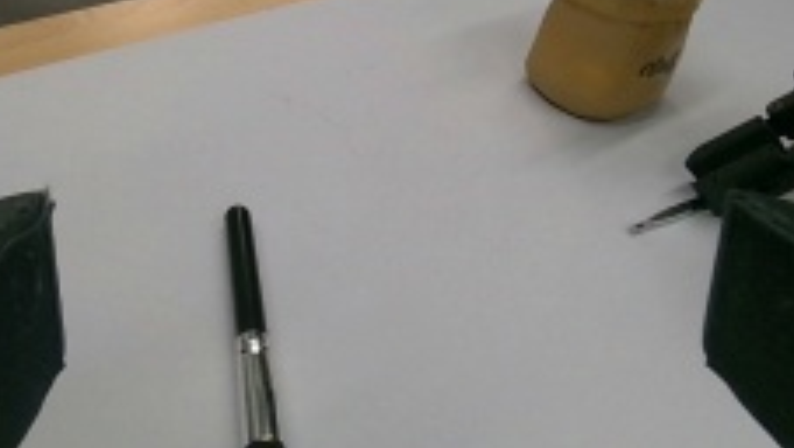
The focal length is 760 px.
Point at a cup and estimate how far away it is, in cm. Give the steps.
Pixel: (610, 33)
Edge pixels: (549, 0), (679, 52)
Size in the image = sqrt((679 - 549)**2 + (52 - 0)**2) = 140 px
Actual size ~ 7.3 cm
Depth = focal length * actual size / size in the image = 760 * 7.3 / 140 = 39.6 cm
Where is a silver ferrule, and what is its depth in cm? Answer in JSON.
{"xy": [257, 383], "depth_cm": 26.2}
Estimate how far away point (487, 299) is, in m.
0.311
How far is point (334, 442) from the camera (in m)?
0.256
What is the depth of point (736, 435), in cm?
26.5
